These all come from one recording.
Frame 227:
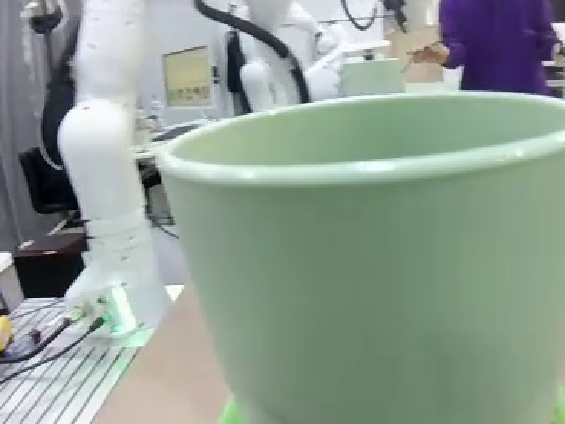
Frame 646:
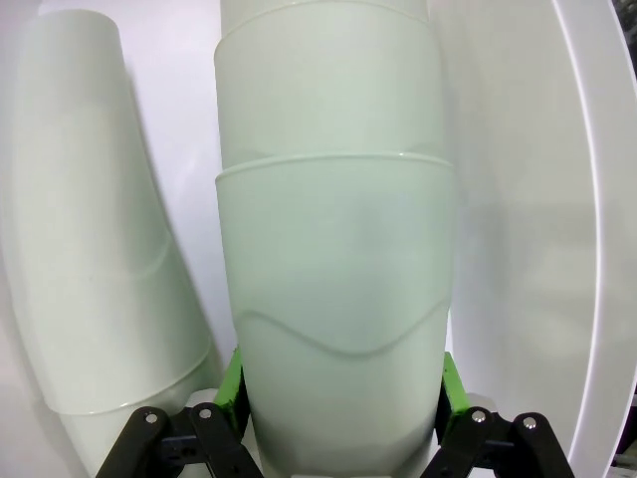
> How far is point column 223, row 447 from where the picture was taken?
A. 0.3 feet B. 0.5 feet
A.
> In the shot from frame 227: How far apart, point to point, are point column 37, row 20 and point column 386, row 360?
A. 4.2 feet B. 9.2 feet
B.
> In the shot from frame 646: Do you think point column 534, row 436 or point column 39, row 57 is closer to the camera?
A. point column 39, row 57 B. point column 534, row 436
B.
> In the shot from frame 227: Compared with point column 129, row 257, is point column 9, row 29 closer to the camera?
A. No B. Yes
A.
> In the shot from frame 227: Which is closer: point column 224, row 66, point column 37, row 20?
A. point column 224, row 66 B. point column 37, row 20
B.
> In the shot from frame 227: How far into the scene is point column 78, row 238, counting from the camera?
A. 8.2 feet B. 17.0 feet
A.
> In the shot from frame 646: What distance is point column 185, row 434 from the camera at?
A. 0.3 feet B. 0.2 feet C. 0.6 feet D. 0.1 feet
A.
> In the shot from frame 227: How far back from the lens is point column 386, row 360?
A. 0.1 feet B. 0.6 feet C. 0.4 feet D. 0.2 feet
D.
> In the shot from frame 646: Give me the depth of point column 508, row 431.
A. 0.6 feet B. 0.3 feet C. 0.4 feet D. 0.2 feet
B.
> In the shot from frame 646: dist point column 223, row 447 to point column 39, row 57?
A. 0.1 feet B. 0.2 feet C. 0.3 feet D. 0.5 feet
D.
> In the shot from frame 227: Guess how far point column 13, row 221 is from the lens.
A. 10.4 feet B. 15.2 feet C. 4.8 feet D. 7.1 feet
B.
